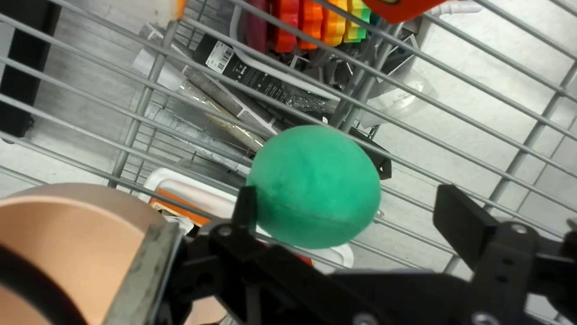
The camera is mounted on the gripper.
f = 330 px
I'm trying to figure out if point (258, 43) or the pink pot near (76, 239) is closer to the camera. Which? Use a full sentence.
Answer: Weighing point (258, 43) against the pink pot near (76, 239) for camera distance, the nearer is the pink pot near (76, 239).
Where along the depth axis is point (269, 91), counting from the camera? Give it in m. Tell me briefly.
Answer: The z-distance from the camera to point (269, 91) is 0.642m.
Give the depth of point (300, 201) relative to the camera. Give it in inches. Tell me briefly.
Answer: Point (300, 201) appears at a camera distance of 6.2in.
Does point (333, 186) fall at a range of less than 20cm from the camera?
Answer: Yes.
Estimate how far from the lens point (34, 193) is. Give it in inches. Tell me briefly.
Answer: The camera is separated from point (34, 193) by 5.8in.
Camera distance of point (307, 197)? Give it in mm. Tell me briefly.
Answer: The camera is separated from point (307, 197) by 156mm.
